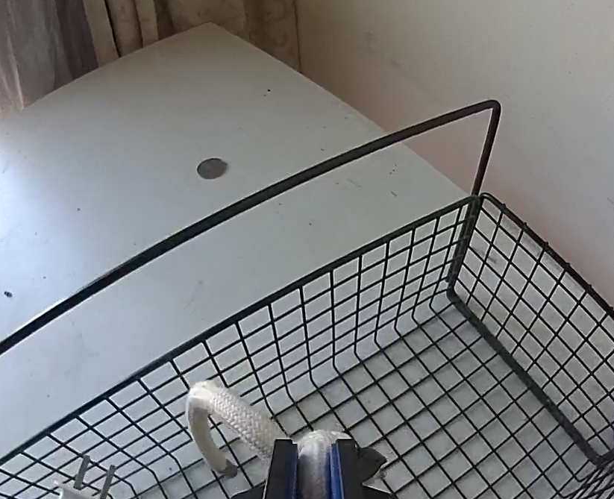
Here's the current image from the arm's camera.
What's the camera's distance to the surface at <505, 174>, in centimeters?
The camera is 43 cm from the surface at <505, 174>.
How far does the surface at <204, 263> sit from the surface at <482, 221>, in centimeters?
Around 21 cm.
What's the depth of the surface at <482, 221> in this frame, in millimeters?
That's 331 mm.
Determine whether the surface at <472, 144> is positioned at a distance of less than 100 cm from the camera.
yes
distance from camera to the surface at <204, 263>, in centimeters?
The surface at <204, 263> sits about 31 cm away.
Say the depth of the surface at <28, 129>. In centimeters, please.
Depth: 44 cm.
